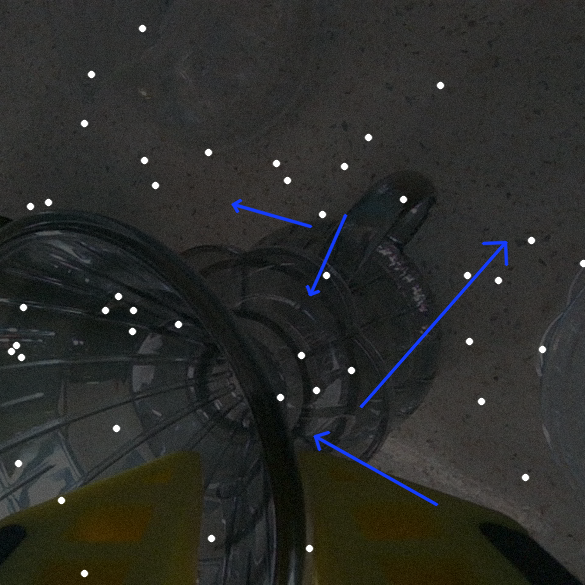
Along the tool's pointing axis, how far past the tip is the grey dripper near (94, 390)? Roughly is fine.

Close to 5 cm.

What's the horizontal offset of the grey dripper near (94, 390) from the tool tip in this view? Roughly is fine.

It comes to 5 cm left.

